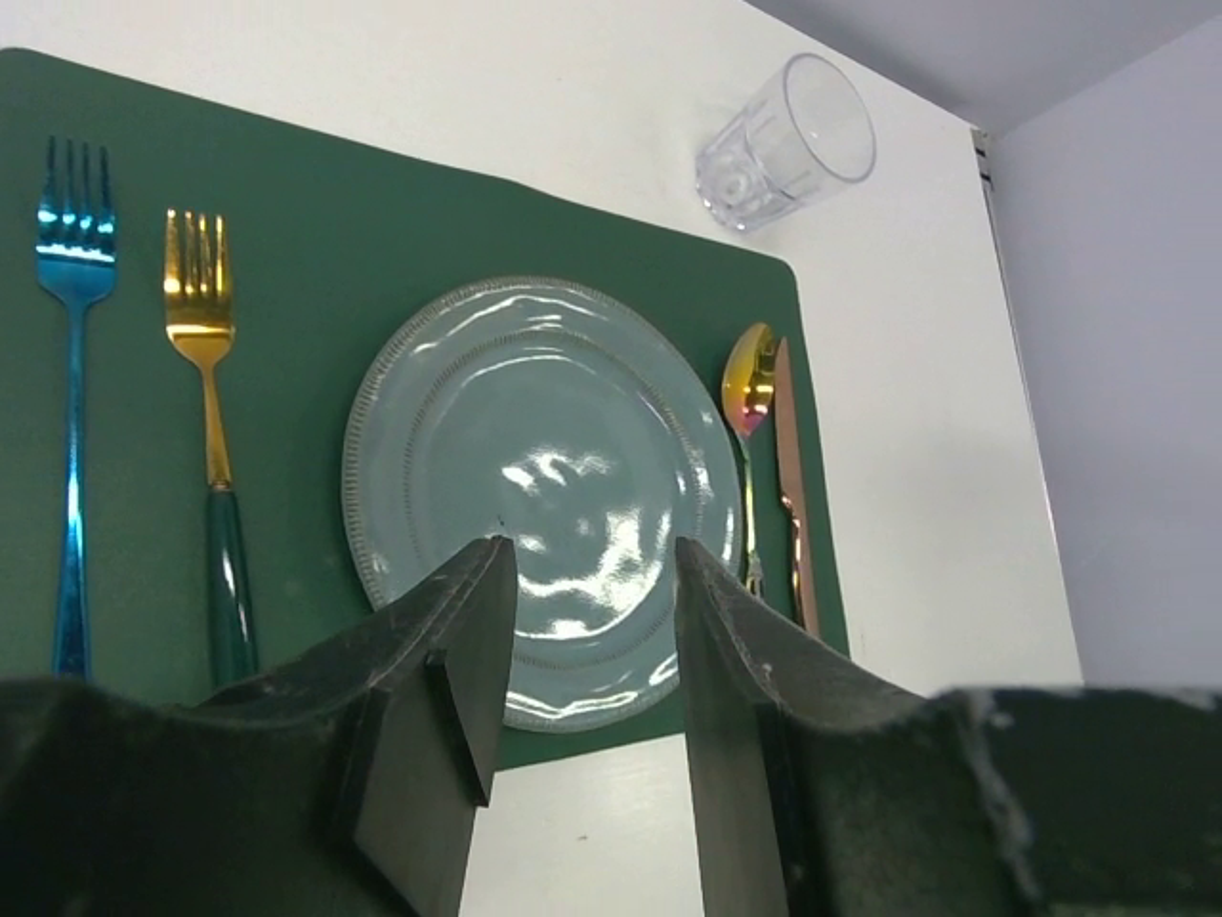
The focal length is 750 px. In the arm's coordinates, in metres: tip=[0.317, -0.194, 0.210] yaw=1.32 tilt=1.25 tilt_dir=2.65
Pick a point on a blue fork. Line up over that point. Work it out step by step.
Blue fork: at (73, 247)
Spot straight below the gripper: (329, 614)
Offset right in the picture ≈ -0.110 m
Offset up in the picture ≈ 0.128 m
Picture right, in the arm's axes = (cos(yaw), sin(yaw)) = (cos(1.32), sin(1.32)) = (0.248, 0.969)
Picture up, in the arm's axes = (-sin(yaw), cos(yaw)) = (-0.969, 0.248)
Move = offset right × picture right + offset up × picture up = -0.110 × (0.248, 0.969) + 0.128 × (-0.969, 0.248) = (-0.151, -0.075) m
New position = tip + move = (0.317, -0.194) + (-0.151, -0.075) = (0.166, -0.269) m
Distance to move = √((-0.151)² + (-0.075)²) = 0.169 m
Lined up already (within 0.02 m)? 0.169 ≥ 0.02, so no
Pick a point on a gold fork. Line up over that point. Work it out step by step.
Gold fork: at (197, 285)
Spot straight below the gripper: (329, 614)
Offset right in the picture ≈ -0.068 m
Offset up in the picture ≈ 0.126 m
Picture right, in the arm's axes = (cos(yaw), sin(yaw)) = (cos(1.32), sin(1.32)) = (0.248, 0.969)
Picture up, in the arm's axes = (-sin(yaw), cos(yaw)) = (-0.969, 0.248)
Move = offset right × picture right + offset up × picture up = -0.068 × (0.248, 0.969) + 0.126 × (-0.969, 0.248) = (-0.139, -0.035) m
New position = tip + move = (0.317, -0.194) + (-0.139, -0.035) = (0.178, -0.229) m
Distance to move = √((-0.139)² + (-0.035)²) = 0.143 m
Lined up already (within 0.02 m)? 0.143 ≥ 0.02, so no
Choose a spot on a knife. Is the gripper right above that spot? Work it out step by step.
Knife: at (787, 415)
Spot straight below the gripper: (329, 614)
Offset right in the picture ≈ 0.275 m
Offset up in the picture ≈ 0.145 m
Picture right, in the arm's axes = (cos(yaw), sin(yaw)) = (cos(1.32), sin(1.32)) = (0.248, 0.969)
Picture up, in the arm's axes = (-sin(yaw), cos(yaw)) = (-0.969, 0.248)
Move = offset right × picture right + offset up × picture up = 0.275 × (0.248, 0.969) + 0.145 × (-0.969, 0.248) = (-0.072, 0.302) m
New position = tip + move = (0.317, -0.194) + (-0.072, 0.302) = (0.245, 0.108) m
Distance to move = √((-0.072)² + 0.302²) = 0.310 m
Lined up (within 0.02 m)? 0.310 ≥ 0.02, so no
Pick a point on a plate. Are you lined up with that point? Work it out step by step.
Plate: at (527, 411)
Spot straight below the gripper: (329, 614)
Offset right in the picture ≈ 0.083 m
Offset up in the picture ≈ 0.104 m
Picture right, in the arm's axes = (cos(yaw), sin(yaw)) = (cos(1.32), sin(1.32)) = (0.248, 0.969)
Picture up, in the arm's axes = (-sin(yaw), cos(yaw)) = (-0.969, 0.248)
Move = offset right × picture right + offset up × picture up = 0.083 × (0.248, 0.969) + 0.104 × (-0.969, 0.248) = (-0.080, 0.106) m
New position = tip + move = (0.317, -0.194) + (-0.080, 0.106) = (0.237, -0.088) m
Distance to move = √((-0.080)² + 0.106²) = 0.133 m
Lined up (within 0.02 m)? 0.133 ≥ 0.02, so no
